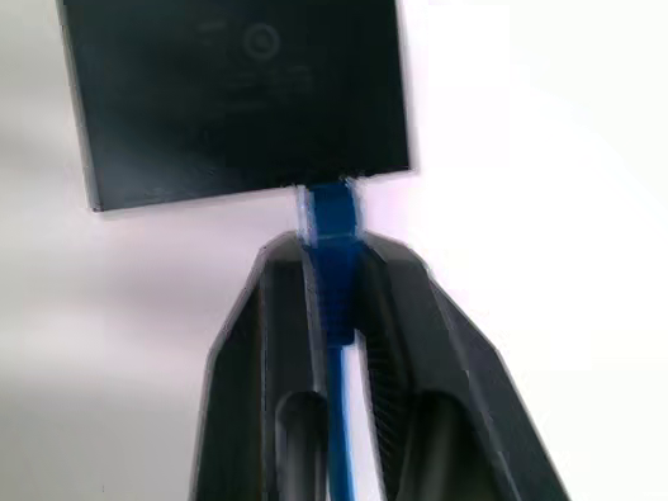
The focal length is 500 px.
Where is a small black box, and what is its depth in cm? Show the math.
Location: (233, 62)
Endpoints: (69, 77), (399, 44)
Size in the image = √((399 - 69)² + (77 - 44)²) = 332 px
True size ≈ 5.2 cm
Depth = focal length × true size / size in the image = 500 × 5.2 / 332 = 7.8 cm
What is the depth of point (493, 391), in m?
0.062
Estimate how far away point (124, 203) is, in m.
0.082
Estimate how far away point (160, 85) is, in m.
0.078
